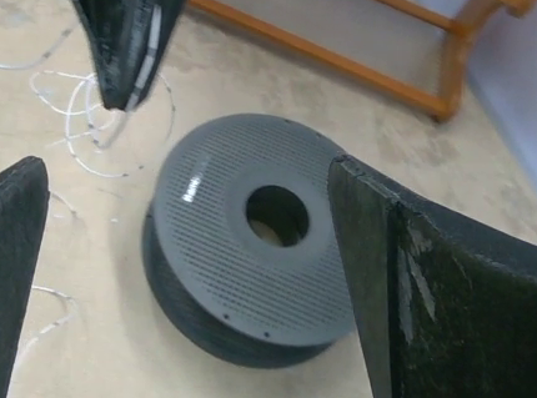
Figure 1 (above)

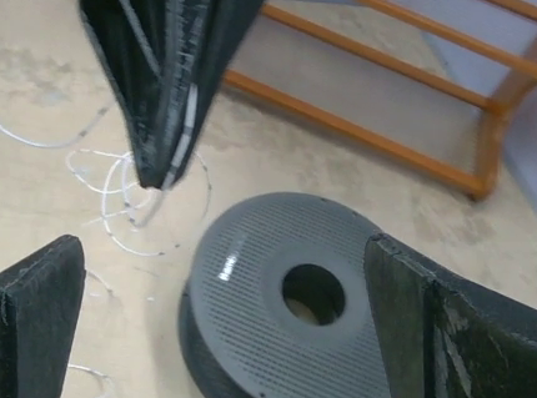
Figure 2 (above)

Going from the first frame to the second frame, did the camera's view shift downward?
no

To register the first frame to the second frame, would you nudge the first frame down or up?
down

